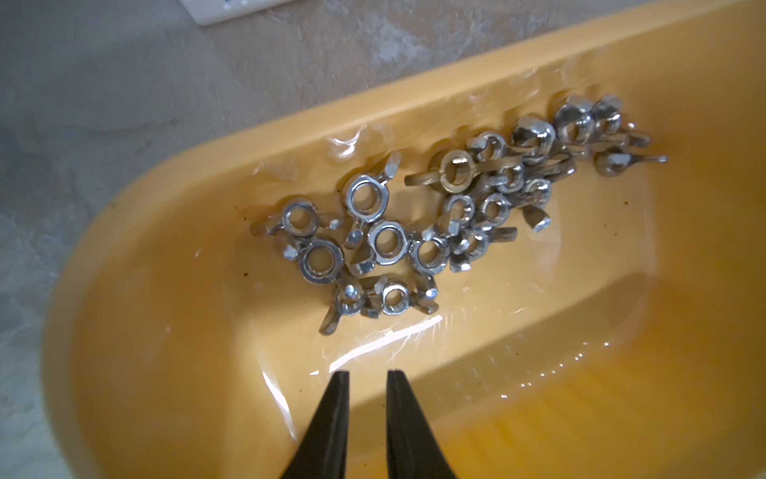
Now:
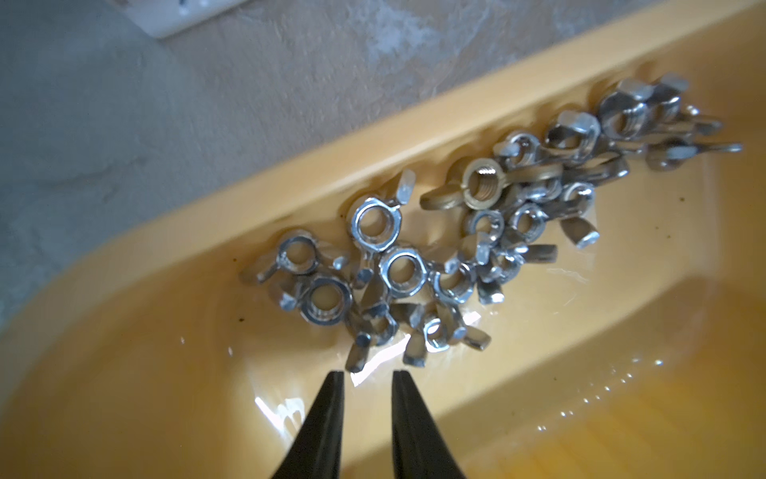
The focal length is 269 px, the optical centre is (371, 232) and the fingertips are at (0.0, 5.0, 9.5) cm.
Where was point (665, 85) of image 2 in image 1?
[606, 102]
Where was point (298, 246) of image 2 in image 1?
[300, 213]
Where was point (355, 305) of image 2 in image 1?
[345, 266]
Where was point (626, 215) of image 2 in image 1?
[579, 213]
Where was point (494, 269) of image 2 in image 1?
[463, 242]
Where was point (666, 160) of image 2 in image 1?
[610, 166]
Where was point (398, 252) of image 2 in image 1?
[385, 225]
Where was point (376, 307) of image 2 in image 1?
[363, 263]
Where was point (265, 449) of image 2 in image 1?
[256, 393]
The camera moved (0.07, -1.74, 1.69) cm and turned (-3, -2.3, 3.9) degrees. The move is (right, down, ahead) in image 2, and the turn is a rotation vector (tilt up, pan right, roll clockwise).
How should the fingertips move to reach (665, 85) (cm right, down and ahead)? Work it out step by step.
Same point in image 1: (606, 102)
Lens distortion: small
With the camera's turn undone = (606, 102) rotated by (3, 2.3, -3.9) degrees = (623, 62)
Disparity in x = 623 - 665 = -42 px
Pixels from centre = 623 - 371 = 252 px
Depth = (focal length · move right - pixels from centre · move ahead) / disparity = (269 · 0.07 - 252 · 1.69) / (-42) = (18.83 - 425.88) / (-42) = -407.05 / (-42) = 9.7 cm
Right of the camera ≈ 10.7 cm
Down from the camera ≈ -5.0 cm
Offset = (right, down, depth) - fingertips = (10.7, -5.0, 9.7) - (0.0, 5.0, 9.5) = (10.7, -10.0, 0.2) cm
Would the fingertips close on that exact spot? no
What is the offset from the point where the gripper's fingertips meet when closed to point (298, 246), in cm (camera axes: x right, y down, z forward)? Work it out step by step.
Same point in image 1: (300, 213)
Lens distortion: small
With the camera's turn undone = (300, 213) rotated by (3, 2.3, -3.9) degrees = (310, 204)
Disparity in y = 204 - 246 = -42 px
Pixels from centre = 204 - 232 = -28 px
Depth = (focal length · move down - pixels from centre · move ahead) / disparity = (269 · (-1.74) - (-28) · 1.69) / (-42) = (-468.06 - (-47.32)) / (-42) = -420.74 / (-42) = 10.0 cm
Right of the camera = (x - centre x) · depth / focal length = (298 - 371) · 10.0 / 269 = -2.7 cm
Down from the camera = (y - centre y) · depth / focal length = (246 - 232) · 10.0 / 269 = 0.5 cm
Offset = (right, down, depth) - fingertips = (-2.7, 0.5, 10.0) - (0.0, 5.0, 9.5) = (-2.7, -4.5, 0.5) cm
Would the fingertips close on that exact spot? no
